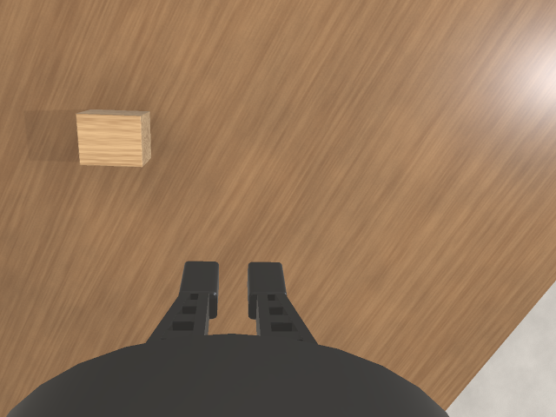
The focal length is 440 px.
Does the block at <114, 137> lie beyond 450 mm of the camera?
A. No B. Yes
A
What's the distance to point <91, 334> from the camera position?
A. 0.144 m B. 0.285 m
B
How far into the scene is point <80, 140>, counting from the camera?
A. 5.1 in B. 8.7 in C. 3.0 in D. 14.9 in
B
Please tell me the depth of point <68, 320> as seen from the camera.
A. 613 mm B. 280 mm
B
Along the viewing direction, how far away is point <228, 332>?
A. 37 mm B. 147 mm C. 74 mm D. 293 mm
D
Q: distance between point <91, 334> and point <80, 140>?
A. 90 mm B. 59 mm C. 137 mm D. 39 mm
C
